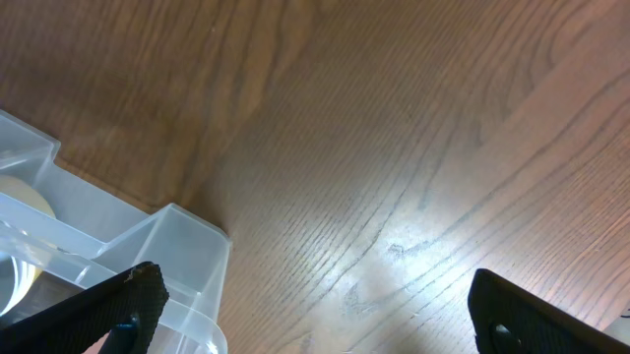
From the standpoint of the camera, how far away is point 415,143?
0.28 metres

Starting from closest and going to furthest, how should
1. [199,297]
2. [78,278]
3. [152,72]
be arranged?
[78,278], [152,72], [199,297]

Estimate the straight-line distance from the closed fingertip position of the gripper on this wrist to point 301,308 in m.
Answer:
0.26

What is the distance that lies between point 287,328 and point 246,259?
0.09 m

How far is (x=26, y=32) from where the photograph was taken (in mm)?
245

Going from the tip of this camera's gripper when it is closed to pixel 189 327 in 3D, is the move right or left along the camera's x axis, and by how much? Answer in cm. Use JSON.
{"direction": "left", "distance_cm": 6.5}

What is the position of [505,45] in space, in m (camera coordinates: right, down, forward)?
(0.162, -0.109, 0.265)

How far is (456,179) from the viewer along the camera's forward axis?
297 mm

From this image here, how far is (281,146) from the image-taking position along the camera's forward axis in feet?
0.92

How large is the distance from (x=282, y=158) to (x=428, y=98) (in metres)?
0.14

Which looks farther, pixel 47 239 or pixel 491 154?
pixel 491 154

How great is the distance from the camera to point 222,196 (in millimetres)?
290

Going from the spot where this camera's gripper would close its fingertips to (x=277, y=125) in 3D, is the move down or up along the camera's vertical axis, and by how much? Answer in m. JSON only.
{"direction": "up", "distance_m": 0.078}

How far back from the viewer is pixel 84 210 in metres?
0.29

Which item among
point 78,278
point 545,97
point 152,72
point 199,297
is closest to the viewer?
point 78,278

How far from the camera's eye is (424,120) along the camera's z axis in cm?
28.0

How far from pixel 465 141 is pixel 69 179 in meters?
0.35

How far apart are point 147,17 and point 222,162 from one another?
0.419 ft

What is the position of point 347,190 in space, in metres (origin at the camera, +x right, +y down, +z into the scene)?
(0.033, 0.013, 0.295)

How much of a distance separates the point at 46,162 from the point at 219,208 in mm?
151

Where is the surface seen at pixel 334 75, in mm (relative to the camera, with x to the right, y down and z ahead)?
(18, -84, 265)

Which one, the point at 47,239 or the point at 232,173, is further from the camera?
the point at 232,173

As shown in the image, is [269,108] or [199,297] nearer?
[269,108]

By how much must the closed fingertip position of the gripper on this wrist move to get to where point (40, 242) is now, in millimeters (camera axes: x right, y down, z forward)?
(-141, 0, 70)

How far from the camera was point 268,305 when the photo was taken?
12.84 inches

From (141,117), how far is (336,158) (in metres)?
0.17

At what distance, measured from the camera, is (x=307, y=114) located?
0.897 feet
